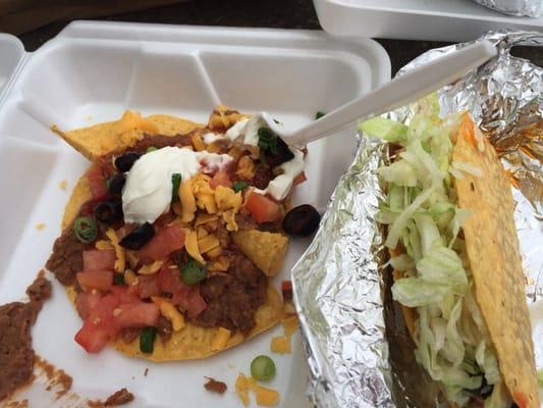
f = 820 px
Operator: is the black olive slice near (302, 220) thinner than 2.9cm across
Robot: yes
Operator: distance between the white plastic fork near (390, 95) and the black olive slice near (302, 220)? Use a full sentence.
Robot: The 3D distance between the white plastic fork near (390, 95) and the black olive slice near (302, 220) comes to 11.2cm.
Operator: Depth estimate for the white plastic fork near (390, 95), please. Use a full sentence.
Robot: The white plastic fork near (390, 95) lies at roughly 39.3cm from the camera.
